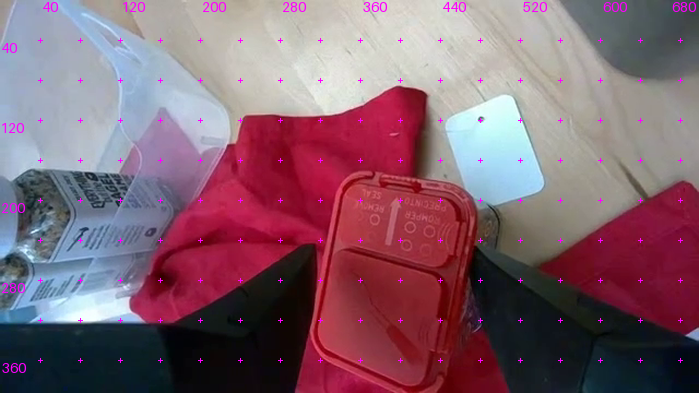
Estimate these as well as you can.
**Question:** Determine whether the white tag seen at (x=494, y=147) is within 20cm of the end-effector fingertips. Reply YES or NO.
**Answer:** YES

